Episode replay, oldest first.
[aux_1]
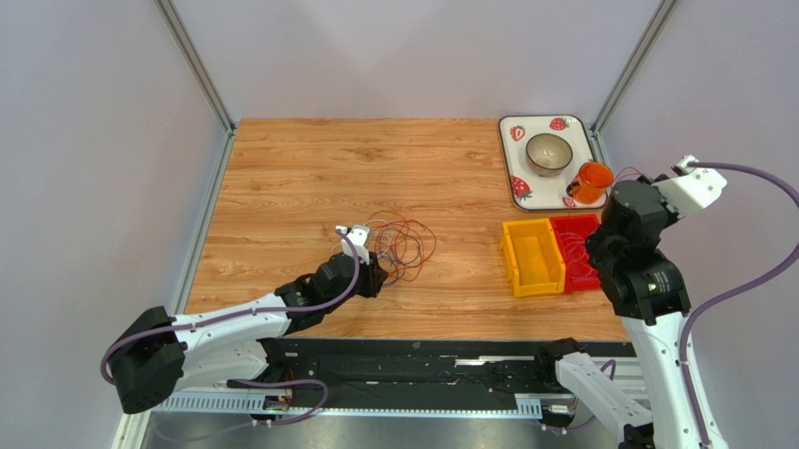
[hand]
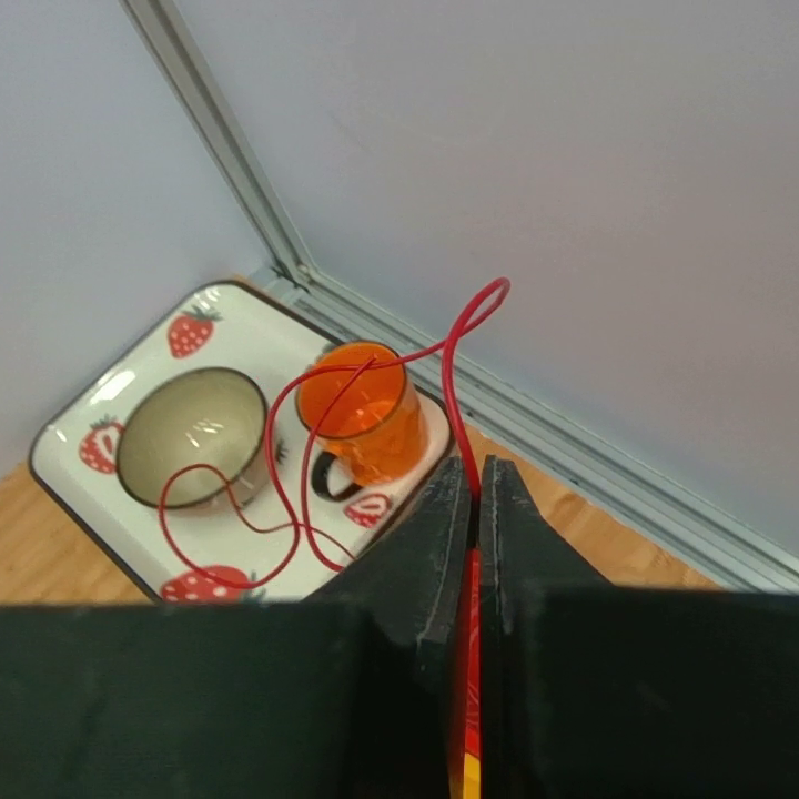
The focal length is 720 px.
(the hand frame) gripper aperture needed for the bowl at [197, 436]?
113mm
